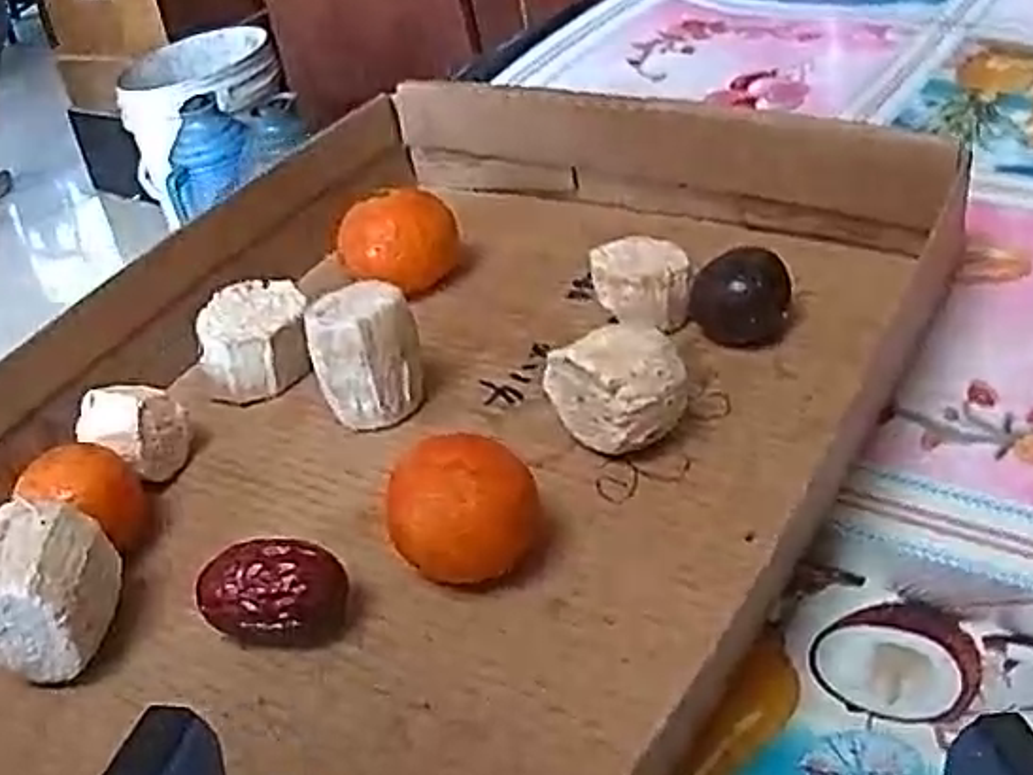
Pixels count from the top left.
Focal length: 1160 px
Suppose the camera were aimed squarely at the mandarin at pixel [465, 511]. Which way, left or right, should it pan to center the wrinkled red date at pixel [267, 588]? left
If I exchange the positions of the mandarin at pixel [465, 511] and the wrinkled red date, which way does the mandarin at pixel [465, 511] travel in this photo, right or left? left
